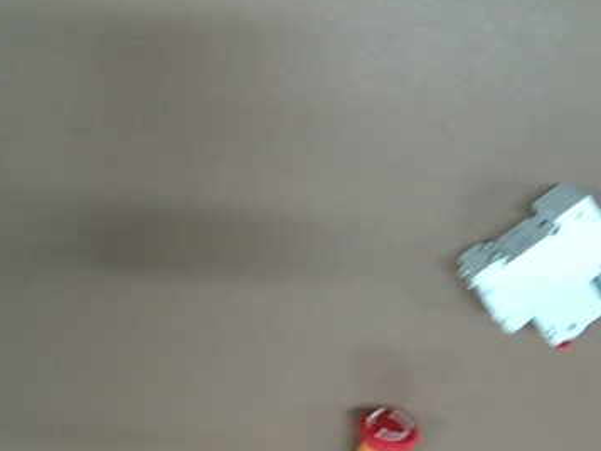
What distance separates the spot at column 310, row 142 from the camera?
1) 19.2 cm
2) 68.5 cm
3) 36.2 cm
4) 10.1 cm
3) 36.2 cm

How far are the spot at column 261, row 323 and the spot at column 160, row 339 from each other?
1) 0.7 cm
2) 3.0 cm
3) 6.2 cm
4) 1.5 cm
3) 6.2 cm

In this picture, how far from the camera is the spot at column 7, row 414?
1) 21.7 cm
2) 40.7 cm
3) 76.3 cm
2) 40.7 cm

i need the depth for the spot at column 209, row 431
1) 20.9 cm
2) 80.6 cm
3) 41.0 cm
3) 41.0 cm

